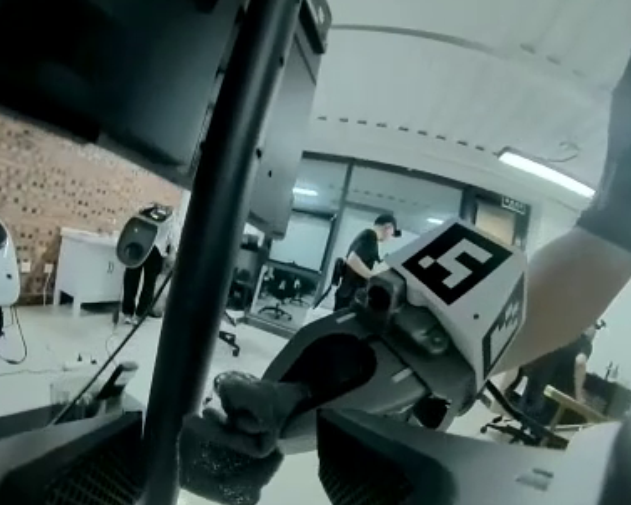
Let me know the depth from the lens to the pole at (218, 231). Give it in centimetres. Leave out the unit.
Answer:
19.1
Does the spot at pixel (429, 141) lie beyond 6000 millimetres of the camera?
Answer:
nope
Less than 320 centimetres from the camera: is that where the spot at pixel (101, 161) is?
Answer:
yep
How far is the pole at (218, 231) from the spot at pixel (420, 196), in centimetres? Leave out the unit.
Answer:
398.6
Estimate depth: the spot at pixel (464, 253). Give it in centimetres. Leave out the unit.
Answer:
16.4
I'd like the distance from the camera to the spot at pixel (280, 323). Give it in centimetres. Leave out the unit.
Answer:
367.1
